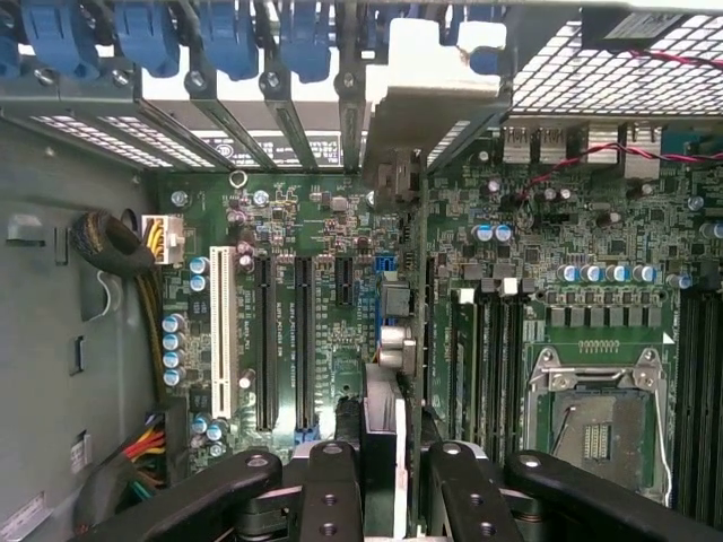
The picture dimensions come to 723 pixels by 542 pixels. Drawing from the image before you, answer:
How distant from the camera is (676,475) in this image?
23.9cm

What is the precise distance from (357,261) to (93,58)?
0.472 feet

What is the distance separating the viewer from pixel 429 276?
224mm

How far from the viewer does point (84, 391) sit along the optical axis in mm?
177

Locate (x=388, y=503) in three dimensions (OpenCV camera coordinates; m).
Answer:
(0.007, 0.058, 0.113)

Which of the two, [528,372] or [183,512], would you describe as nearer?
[183,512]

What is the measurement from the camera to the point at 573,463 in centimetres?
23.8

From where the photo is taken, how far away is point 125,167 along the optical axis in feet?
0.679

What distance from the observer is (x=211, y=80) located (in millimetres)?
120

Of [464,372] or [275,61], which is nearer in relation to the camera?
[275,61]

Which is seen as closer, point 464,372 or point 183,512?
point 183,512

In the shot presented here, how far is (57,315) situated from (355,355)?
133mm

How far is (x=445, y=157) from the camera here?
0.632 feet

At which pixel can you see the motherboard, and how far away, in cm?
(328, 220), 23.0 cm

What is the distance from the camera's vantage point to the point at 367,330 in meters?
0.233

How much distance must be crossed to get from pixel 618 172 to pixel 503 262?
0.222 feet

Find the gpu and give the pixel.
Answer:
(412,282)

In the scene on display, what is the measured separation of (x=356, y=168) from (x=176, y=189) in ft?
0.304

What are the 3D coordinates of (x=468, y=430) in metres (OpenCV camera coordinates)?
(0.057, 0.082, 0.234)
